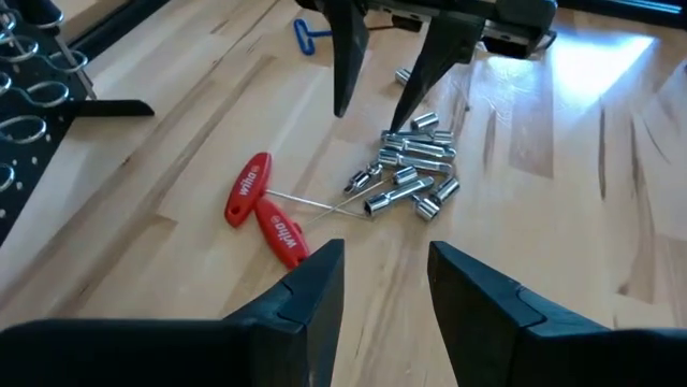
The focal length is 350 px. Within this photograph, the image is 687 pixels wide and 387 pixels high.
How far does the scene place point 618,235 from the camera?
0.302 meters

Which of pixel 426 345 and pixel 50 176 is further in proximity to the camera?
pixel 50 176

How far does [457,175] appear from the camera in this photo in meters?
0.334

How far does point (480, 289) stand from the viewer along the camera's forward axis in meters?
0.071

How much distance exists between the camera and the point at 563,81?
1.398 ft

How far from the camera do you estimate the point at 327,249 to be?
0.316ft

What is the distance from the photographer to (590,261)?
0.940 feet

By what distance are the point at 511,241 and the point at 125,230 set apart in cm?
32.7

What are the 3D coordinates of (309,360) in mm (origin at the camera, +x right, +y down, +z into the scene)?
(-7, 30, 63)

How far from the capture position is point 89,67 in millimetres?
414

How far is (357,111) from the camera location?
0.382 metres

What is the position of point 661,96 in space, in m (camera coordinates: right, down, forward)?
(0.380, -0.122, 0.415)

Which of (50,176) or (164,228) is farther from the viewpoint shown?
(50,176)

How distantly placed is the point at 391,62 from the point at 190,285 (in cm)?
34.0

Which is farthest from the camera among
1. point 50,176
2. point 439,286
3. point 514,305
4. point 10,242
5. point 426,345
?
point 50,176

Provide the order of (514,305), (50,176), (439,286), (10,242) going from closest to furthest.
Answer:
(514,305) < (439,286) < (10,242) < (50,176)

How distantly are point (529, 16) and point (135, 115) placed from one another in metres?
0.372

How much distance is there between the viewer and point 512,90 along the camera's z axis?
0.412m

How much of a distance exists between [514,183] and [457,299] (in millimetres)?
287

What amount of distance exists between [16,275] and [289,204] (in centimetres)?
21.4

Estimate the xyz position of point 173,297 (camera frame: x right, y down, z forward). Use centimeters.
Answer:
(-13.0, 7.5, 25.9)

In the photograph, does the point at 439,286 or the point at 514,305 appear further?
the point at 439,286

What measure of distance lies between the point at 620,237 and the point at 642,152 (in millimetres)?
124
